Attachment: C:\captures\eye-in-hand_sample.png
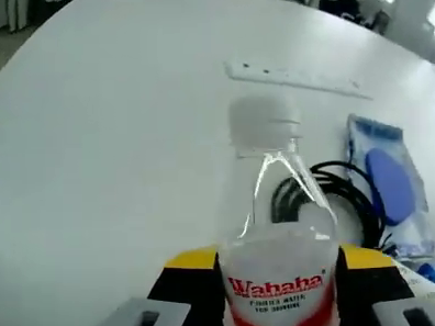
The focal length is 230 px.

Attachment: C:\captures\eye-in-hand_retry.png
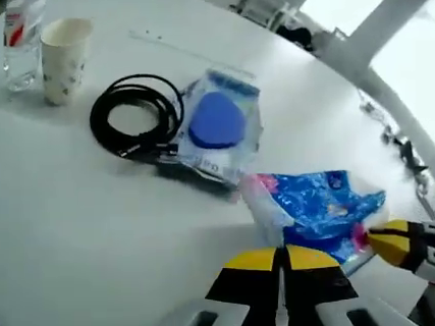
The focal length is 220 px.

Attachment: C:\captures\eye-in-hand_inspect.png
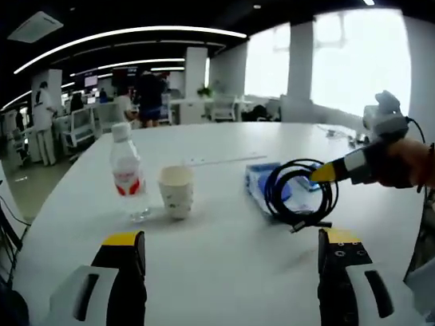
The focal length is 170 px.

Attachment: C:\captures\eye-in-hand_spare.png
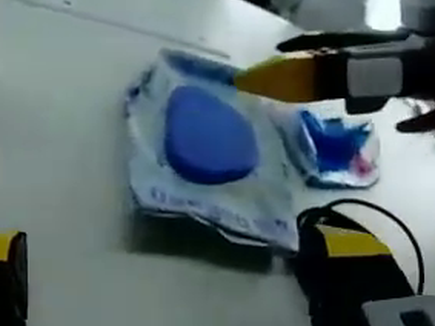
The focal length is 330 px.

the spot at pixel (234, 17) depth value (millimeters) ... 685
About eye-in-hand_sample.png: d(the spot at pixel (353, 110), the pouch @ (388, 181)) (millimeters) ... 151
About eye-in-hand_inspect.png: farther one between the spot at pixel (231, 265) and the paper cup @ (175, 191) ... paper cup @ (175, 191)
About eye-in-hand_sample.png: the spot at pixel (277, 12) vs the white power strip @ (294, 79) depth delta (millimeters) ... 221
